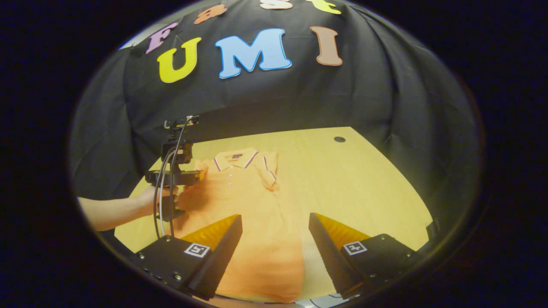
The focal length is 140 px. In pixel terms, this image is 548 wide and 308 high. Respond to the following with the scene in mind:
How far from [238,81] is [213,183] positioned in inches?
20.63

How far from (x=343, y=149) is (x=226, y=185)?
44.7 centimetres

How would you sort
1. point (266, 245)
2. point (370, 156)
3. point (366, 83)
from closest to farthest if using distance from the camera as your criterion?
point (266, 245) → point (370, 156) → point (366, 83)

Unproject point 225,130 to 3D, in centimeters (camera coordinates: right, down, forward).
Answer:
(-25.3, -16.2, 67.1)

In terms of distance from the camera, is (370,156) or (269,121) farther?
(269,121)

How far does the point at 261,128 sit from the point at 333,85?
44.8cm

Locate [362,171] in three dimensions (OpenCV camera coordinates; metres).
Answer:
(0.286, 0.052, 0.379)

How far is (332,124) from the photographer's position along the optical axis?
0.667m

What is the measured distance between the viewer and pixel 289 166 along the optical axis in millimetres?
448

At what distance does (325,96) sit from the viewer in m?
0.585

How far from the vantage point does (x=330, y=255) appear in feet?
0.234

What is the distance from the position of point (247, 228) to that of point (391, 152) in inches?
34.87

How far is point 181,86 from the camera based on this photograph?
51.8 cm

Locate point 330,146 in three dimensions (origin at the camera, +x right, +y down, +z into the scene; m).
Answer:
(0.226, -0.049, 0.519)

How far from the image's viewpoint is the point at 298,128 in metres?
0.680

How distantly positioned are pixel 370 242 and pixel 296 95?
0.667 metres

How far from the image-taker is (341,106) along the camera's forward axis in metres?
0.607

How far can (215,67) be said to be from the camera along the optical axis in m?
0.495

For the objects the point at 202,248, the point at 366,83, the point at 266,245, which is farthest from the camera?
the point at 366,83

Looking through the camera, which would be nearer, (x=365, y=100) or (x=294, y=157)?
(x=294, y=157)

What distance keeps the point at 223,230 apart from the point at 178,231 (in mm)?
288

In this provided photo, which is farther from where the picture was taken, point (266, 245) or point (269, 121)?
point (269, 121)

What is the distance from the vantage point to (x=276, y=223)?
0.920 ft
